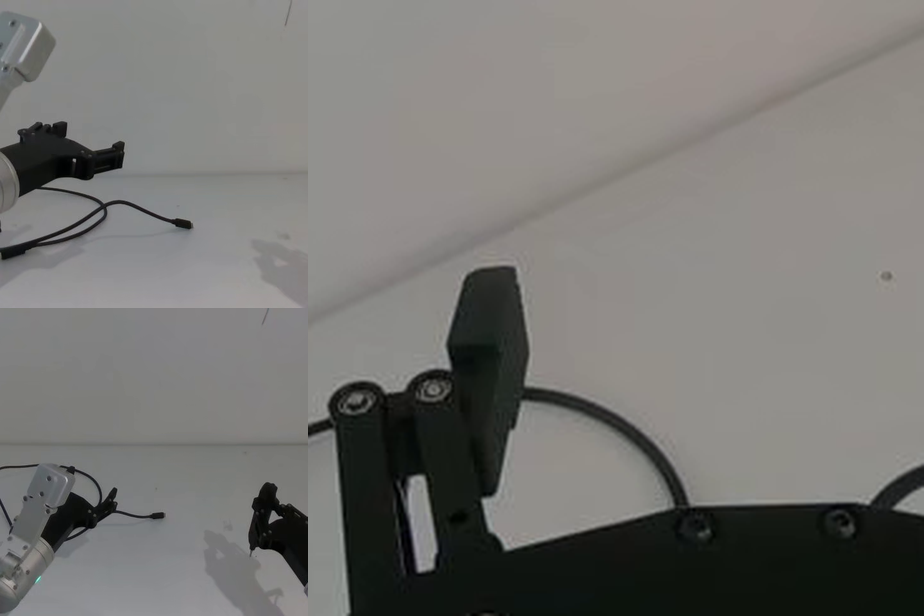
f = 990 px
pixel <447, 36> camera distance	411 mm.
pixel <771, 247> z-depth	418 mm.
Distance (pixel <659, 579>, pixel <771, 247>)	322 mm.
camera distance difference pixel <719, 418> vs pixel <846, 549>	240 mm.
pixel <656, 415> → pixel <578, 162> length	157 mm.
spatial distance pixel <447, 36> to pixel <719, 418>	195 mm.
farther from camera (pixel <656, 415> vs pixel <659, 579>)	Pixel <656, 415>.
